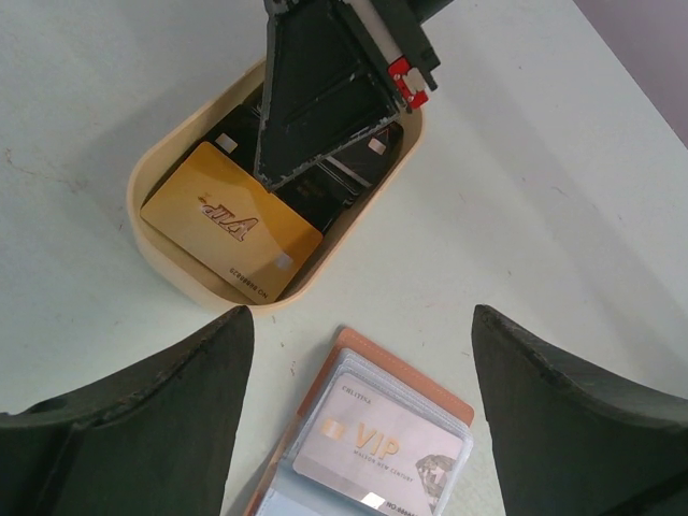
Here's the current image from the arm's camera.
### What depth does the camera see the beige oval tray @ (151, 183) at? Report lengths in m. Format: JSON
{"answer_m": 0.244}

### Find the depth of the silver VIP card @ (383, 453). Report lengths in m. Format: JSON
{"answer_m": 0.252}

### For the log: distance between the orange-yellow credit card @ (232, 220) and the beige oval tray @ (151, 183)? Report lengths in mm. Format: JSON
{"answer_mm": 45}

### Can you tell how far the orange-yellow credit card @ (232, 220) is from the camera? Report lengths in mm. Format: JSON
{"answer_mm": 259}

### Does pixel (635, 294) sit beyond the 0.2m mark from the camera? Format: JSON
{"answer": true}

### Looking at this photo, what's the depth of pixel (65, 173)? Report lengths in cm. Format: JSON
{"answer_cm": 25.0}

